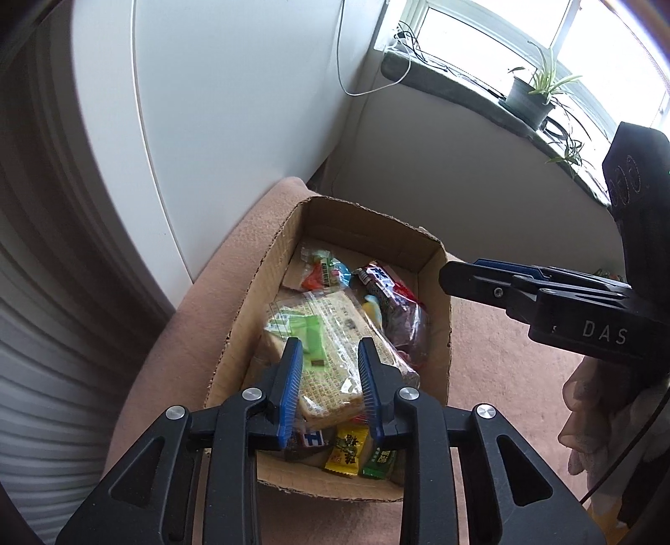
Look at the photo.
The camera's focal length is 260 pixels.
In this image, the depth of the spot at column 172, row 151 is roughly 0.144 m.
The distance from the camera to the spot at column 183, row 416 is 0.062 m.
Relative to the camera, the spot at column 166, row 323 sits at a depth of 0.230 m.
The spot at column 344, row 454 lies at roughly 0.177 m from the camera.
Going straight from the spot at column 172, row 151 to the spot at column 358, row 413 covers 0.230 m.
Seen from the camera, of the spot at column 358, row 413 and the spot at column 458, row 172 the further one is the spot at column 458, row 172.
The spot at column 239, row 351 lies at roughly 0.189 m from the camera.
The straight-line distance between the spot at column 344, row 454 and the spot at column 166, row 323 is 0.215 m.
